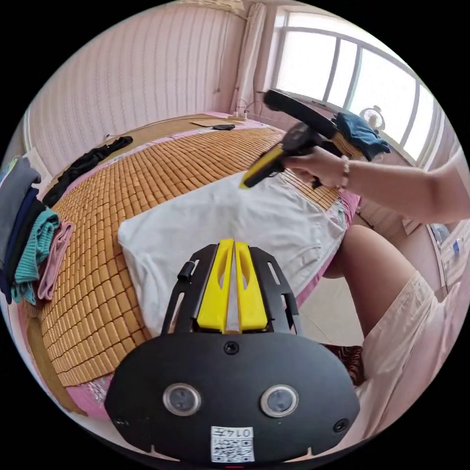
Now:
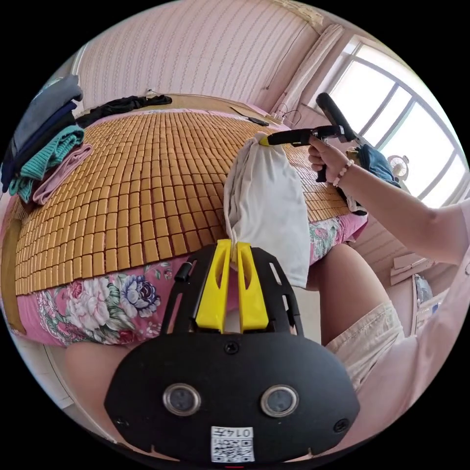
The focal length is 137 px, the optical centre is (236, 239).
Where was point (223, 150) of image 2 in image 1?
[202, 175]
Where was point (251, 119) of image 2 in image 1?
[216, 127]
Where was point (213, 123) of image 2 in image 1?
[181, 147]
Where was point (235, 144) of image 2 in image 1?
[211, 162]
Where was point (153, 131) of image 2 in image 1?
[125, 181]
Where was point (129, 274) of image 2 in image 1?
hidden
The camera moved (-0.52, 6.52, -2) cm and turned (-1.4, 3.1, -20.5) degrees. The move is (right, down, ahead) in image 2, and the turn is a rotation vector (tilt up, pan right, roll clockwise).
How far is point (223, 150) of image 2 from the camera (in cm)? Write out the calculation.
Match in image 1: (202, 175)
Lens distortion: too large to triangulate
Estimated depth ≈ 44.4 cm
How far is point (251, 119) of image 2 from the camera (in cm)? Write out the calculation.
Match in image 1: (216, 127)
Lens distortion: too large to triangulate
Estimated depth ≈ 80.8 cm
